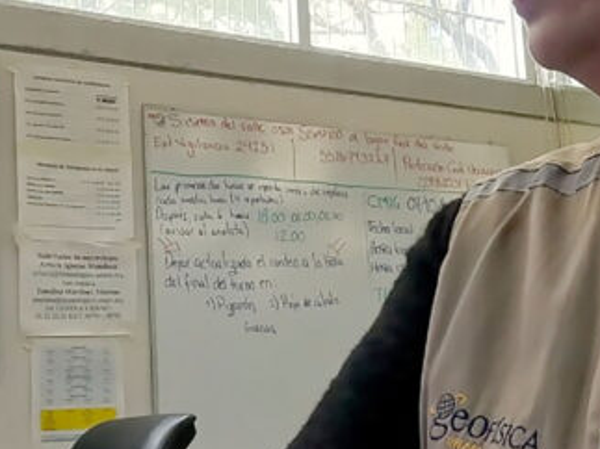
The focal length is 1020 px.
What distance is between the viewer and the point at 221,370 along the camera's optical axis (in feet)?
9.00

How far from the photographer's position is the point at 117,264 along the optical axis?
2623 mm

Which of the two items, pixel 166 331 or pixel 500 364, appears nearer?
pixel 500 364

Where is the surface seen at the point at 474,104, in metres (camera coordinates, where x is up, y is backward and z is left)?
(0.40, -3.41, -0.58)

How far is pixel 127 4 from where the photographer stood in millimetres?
2846

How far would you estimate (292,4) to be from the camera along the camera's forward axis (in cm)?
316

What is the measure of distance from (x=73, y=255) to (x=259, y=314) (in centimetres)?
56

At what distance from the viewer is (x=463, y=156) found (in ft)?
11.0

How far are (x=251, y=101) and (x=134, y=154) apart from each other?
42cm

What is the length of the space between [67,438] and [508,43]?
2.12 metres

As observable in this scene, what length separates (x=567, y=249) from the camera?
72cm

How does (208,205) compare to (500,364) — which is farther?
(208,205)

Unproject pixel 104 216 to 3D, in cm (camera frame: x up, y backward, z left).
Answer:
(2, -262, 51)

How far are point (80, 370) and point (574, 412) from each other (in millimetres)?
2048

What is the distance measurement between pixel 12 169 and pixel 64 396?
22.8 inches

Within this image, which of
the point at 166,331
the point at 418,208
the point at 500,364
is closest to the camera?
the point at 500,364

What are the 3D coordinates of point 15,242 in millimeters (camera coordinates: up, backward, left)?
(-43, -2491, 708)

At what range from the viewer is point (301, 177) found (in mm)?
2970

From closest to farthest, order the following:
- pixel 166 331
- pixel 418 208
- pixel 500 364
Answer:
pixel 500 364, pixel 166 331, pixel 418 208

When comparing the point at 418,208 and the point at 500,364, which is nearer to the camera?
the point at 500,364

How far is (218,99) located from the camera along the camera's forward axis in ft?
9.40

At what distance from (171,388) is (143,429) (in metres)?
1.11

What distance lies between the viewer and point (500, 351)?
69 centimetres
